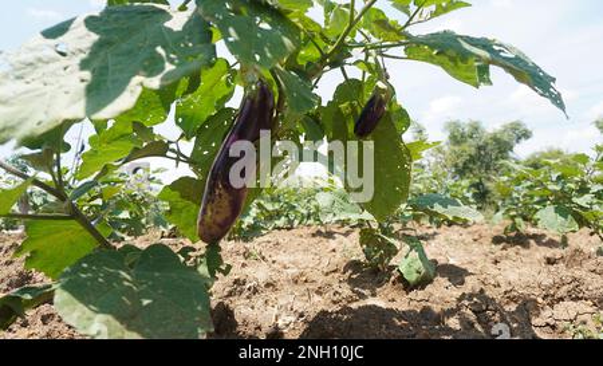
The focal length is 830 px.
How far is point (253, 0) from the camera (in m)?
0.879
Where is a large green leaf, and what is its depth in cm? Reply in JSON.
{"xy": [480, 59], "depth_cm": 91.0}
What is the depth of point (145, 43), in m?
0.799
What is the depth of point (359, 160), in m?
1.148
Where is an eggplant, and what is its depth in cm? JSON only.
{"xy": [219, 174], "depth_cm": 93.3}
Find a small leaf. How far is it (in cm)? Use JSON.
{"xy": [134, 295], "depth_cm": 79.9}
